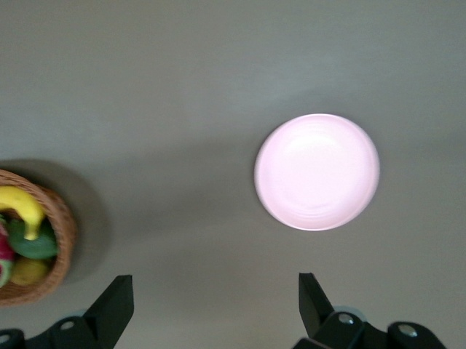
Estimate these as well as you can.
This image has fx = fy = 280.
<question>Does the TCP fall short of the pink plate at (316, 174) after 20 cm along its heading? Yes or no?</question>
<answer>yes</answer>
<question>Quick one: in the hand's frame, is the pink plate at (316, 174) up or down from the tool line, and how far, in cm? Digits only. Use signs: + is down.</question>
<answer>-2.5</answer>
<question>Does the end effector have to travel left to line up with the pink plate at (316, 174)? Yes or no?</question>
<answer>no</answer>
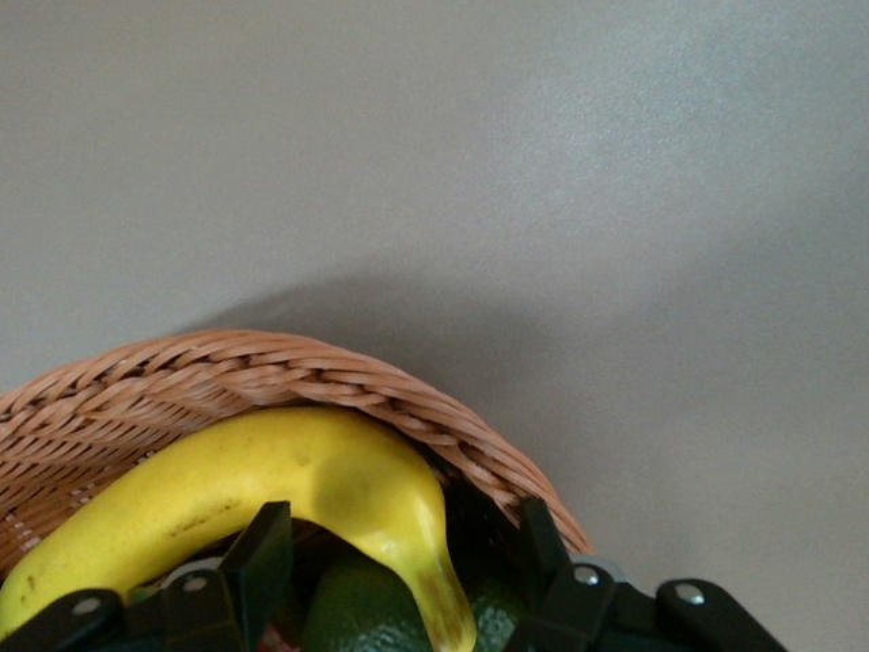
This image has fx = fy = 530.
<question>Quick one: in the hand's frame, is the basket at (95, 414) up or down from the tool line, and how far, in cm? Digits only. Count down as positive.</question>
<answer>-3.1</answer>
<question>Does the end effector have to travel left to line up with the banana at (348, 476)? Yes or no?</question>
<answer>yes</answer>
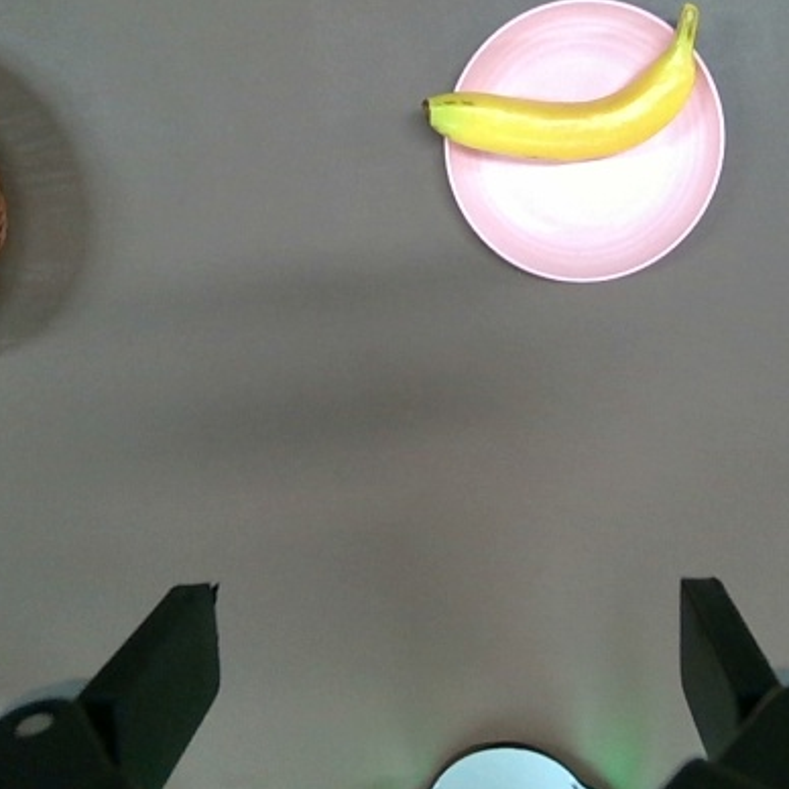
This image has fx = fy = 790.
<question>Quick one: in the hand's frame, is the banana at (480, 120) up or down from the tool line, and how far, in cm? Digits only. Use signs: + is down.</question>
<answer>-14.2</answer>
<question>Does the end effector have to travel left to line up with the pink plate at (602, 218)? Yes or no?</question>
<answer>no</answer>
